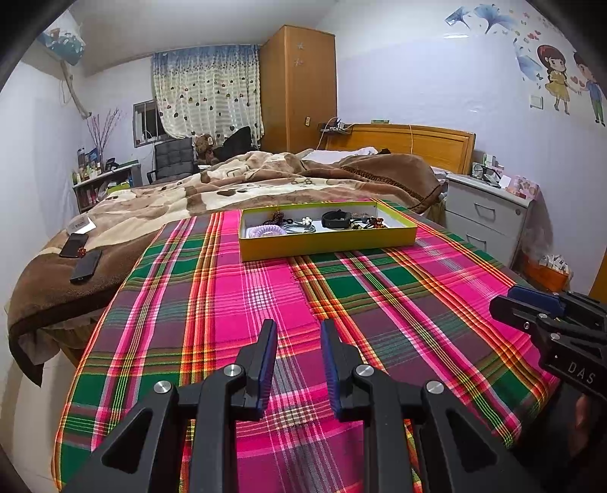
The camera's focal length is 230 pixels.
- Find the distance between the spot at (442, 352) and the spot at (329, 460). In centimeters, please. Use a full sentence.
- Taking depth into account, the spot at (442, 352) and the spot at (329, 460) are 13.3 centimeters apart.
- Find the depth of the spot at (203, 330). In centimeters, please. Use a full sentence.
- From the viewpoint of this photo, the spot at (203, 330) is 20.2 centimeters away.
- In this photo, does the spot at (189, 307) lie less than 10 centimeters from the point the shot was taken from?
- no
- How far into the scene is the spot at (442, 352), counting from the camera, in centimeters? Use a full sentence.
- In camera coordinates, the spot at (442, 352) has a depth of 16.9 centimeters.
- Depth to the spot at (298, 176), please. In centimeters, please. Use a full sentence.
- Relative to the camera, the spot at (298, 176) sits at a depth of 120.4 centimeters.
